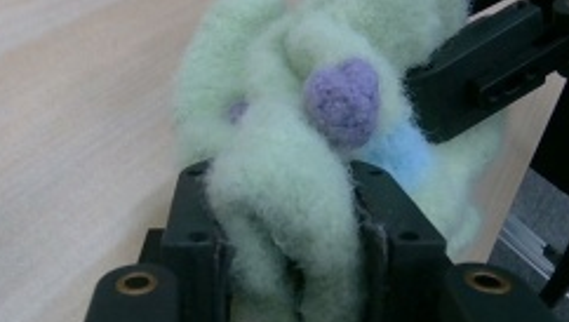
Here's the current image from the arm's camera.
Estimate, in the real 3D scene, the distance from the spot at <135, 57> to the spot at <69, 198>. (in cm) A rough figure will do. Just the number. 7
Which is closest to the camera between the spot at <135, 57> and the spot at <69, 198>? spot at <69, 198>
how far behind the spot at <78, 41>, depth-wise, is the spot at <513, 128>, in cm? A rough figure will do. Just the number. 10
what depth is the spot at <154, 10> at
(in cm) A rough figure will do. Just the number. 22
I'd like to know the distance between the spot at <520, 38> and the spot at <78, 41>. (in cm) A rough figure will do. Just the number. 15
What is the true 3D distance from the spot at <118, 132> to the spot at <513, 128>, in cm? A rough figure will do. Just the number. 21
